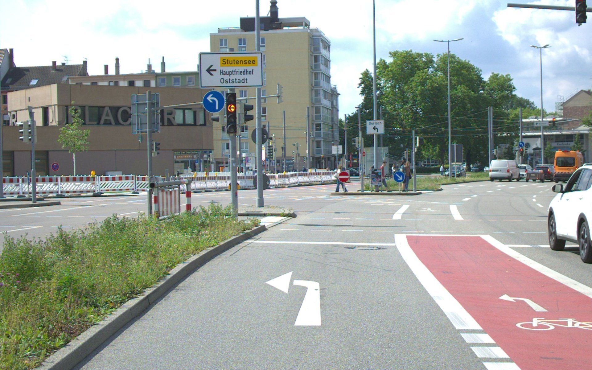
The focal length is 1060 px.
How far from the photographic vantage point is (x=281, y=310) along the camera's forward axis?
11.0 metres

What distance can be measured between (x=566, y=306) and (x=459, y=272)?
3753mm

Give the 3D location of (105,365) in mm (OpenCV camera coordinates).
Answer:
(-1435, 1393, 8032)

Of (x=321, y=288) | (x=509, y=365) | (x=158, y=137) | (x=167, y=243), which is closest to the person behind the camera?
(x=509, y=365)

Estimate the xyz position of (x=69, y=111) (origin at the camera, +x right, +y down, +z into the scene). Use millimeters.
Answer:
(-15822, -4908, 74351)

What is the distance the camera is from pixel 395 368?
26.2 feet

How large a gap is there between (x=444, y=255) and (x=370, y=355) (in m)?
10.0

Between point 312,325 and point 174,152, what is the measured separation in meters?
70.0

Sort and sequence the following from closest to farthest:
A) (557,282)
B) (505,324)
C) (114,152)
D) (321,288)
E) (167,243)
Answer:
(505,324), (321,288), (557,282), (167,243), (114,152)

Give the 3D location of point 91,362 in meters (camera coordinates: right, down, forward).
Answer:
(-1.54, 1.37, 8.05)

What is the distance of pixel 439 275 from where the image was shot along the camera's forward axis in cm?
1474

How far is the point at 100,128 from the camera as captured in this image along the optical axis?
75809mm

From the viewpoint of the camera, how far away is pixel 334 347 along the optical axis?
8.94 metres

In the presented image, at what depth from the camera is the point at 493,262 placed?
16958 millimetres

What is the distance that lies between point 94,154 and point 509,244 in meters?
58.2

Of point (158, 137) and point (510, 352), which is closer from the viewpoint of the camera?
point (510, 352)

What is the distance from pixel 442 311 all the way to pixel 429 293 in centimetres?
161

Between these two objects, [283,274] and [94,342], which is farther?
[283,274]

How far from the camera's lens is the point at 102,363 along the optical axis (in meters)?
8.07

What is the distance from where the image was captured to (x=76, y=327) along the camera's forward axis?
882 cm

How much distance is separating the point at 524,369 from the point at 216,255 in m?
9.11

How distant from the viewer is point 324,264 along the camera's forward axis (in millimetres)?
16136

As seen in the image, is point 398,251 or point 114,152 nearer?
point 398,251
